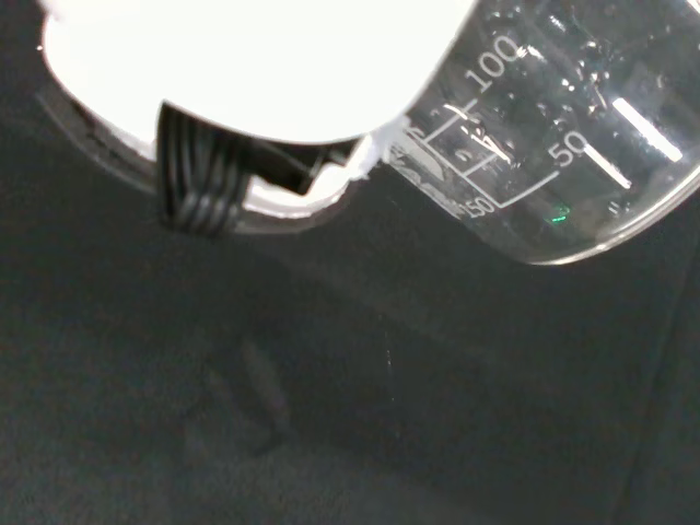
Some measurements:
The point at 492,310 or the point at 170,304: which one is farther away from the camera?
=> The point at 492,310
camera to the point at 431,368 distance pls
No need to be exact.
=> 30 centimetres
Quick one: depth of the point at 359,407? No need to be exact.
=> 28 centimetres
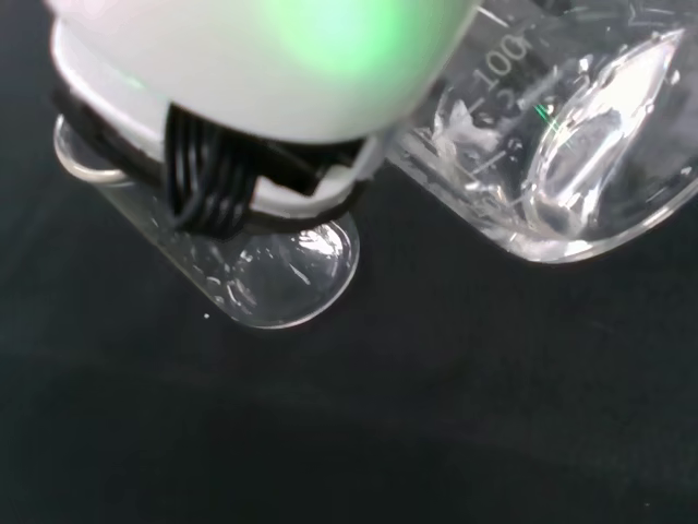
The point at 47,253 or the point at 263,283: which one is farther away from the camera?
=> The point at 47,253
camera to the point at 429,502 distance pls
No need to be exact.
=> 20 centimetres
Quick one: depth of the point at 560,421? No need to be exact.
=> 20 centimetres
